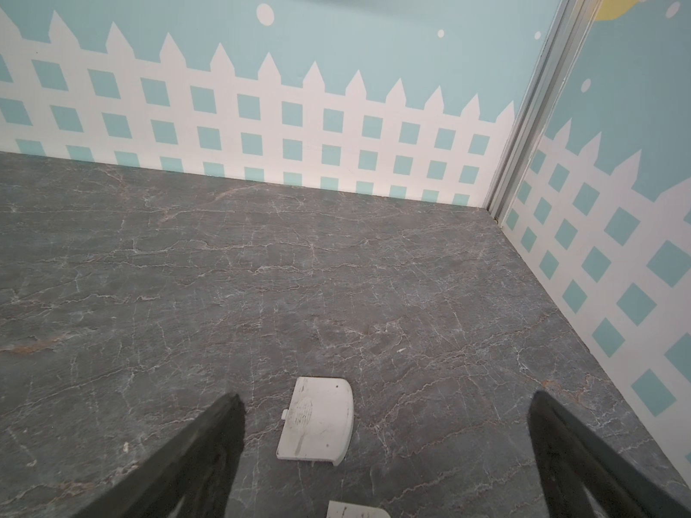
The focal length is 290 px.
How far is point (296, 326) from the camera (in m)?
0.252
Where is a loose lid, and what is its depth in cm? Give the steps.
Position in the image: (316, 421)
Edge pixels: (283, 415), (353, 424)
Apparent size = sqrt((353 - 283)^2 + (424 - 415)^2) = 71 px
Real size: about 4.7 cm
Distance = focal length * real size / apparent size = 290 * 4.7 / 71 = 19.2 cm
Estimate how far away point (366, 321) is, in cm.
27.0
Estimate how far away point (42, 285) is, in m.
0.238
